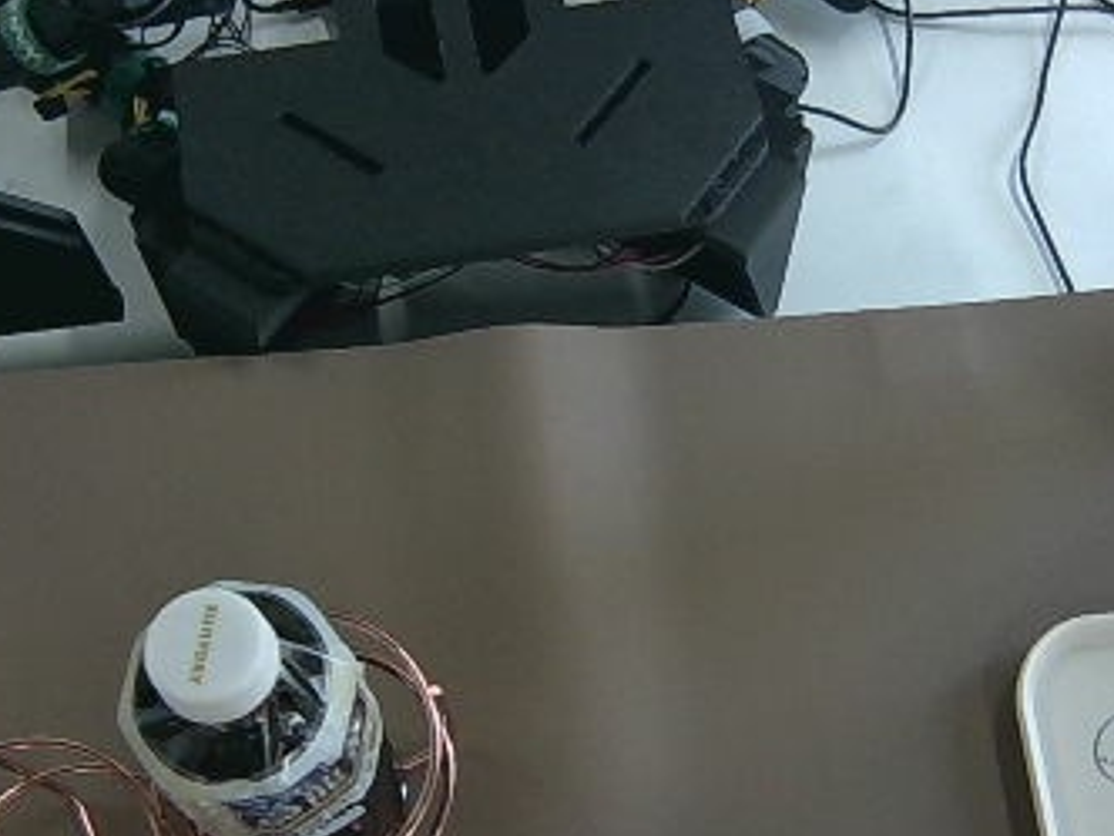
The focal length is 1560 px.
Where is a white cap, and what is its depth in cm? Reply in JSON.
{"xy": [213, 653], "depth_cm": 39.9}
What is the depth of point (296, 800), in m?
0.443
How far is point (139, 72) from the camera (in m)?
0.778
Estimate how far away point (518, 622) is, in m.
0.599
